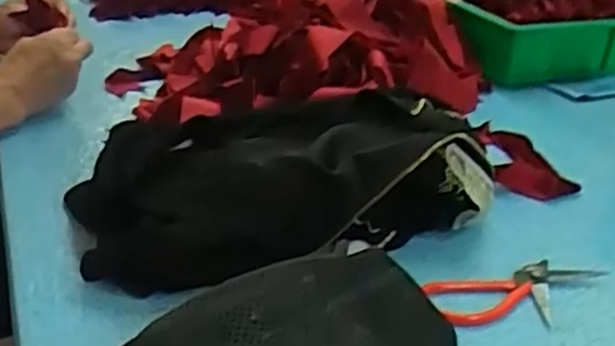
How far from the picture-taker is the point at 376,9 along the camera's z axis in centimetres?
87.6

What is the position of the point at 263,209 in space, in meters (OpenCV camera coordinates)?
(-0.033, 0.028, 0.553)

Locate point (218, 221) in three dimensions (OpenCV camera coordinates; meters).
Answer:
(-0.066, 0.036, 0.545)

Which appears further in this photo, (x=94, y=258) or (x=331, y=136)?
(x=331, y=136)

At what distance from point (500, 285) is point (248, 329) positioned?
0.26m

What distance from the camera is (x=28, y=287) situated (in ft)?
1.76

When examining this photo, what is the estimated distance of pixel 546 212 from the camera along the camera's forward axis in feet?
2.21

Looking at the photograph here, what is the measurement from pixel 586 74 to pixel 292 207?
570 millimetres

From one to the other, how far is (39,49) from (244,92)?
0.21 metres

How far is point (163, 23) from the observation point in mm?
1080

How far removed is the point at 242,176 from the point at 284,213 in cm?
4.4

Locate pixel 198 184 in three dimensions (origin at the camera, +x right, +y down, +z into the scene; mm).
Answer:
(-82, 9, 549)

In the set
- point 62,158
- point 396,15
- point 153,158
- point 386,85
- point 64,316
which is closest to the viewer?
point 64,316

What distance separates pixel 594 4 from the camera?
1099 mm

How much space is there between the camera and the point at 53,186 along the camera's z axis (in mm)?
666

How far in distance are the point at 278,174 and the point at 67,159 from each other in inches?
10.33

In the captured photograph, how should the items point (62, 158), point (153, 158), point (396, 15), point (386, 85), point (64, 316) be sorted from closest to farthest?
1. point (64, 316)
2. point (153, 158)
3. point (386, 85)
4. point (62, 158)
5. point (396, 15)

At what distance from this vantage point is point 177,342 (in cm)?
37.5

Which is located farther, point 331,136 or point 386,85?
point 386,85

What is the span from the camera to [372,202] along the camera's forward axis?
568mm

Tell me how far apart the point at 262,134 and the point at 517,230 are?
235 millimetres

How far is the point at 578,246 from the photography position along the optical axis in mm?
625

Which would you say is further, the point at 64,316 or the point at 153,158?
the point at 153,158
